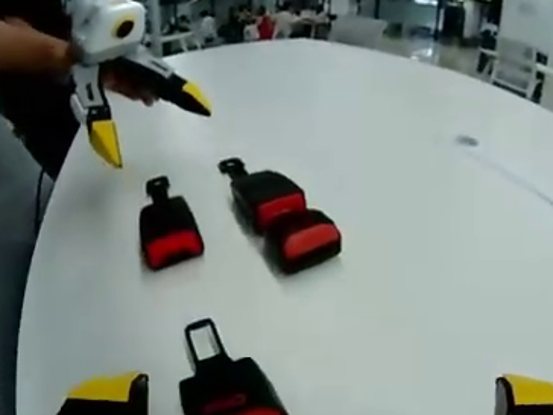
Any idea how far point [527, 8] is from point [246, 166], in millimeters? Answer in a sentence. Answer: Point [527, 8] and point [246, 166] are 5671 millimeters apart.
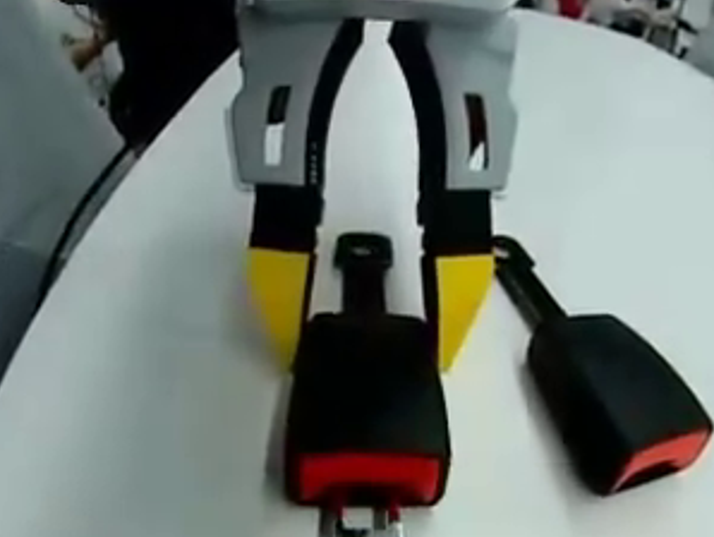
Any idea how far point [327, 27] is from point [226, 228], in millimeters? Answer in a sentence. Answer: Point [327, 27] and point [226, 228] are 157 millimeters apart.
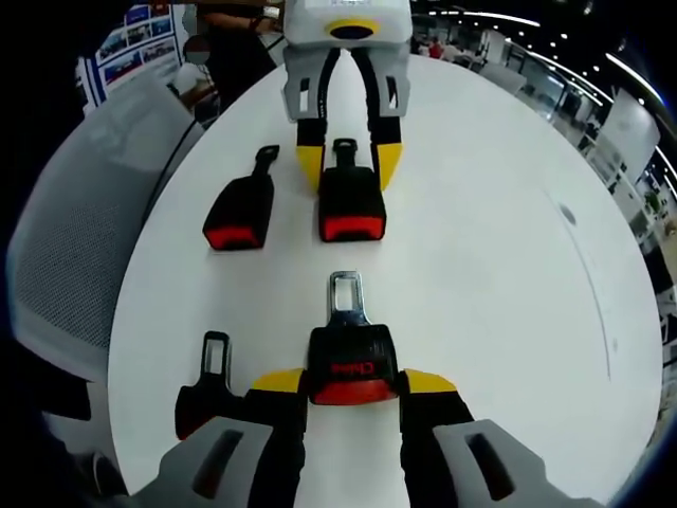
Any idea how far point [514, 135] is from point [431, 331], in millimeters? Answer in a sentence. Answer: Point [514, 135] and point [431, 331] are 508 millimeters apart.
